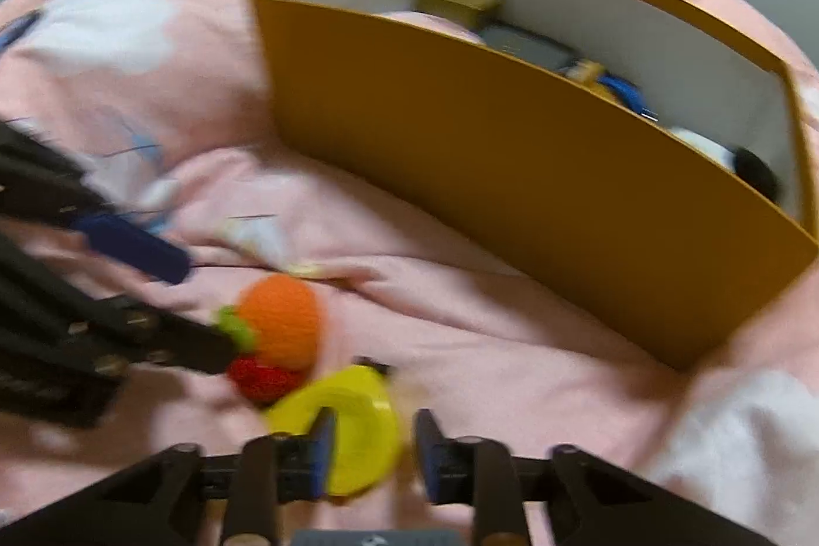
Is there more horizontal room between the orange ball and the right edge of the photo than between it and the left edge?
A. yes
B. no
A. yes
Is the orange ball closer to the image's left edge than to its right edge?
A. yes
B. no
A. yes
